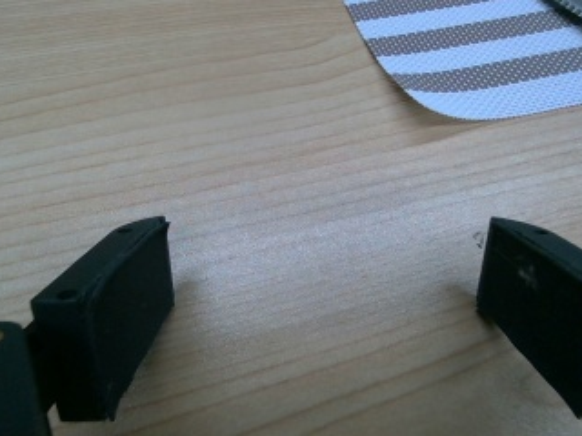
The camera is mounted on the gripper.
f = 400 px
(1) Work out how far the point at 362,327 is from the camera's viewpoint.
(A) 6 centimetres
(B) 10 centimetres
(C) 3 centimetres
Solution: B
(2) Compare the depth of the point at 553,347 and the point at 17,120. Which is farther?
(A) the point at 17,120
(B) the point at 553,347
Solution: A
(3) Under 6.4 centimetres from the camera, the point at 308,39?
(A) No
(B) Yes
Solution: A
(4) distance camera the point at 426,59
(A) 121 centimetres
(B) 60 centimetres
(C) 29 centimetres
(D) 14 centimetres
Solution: D
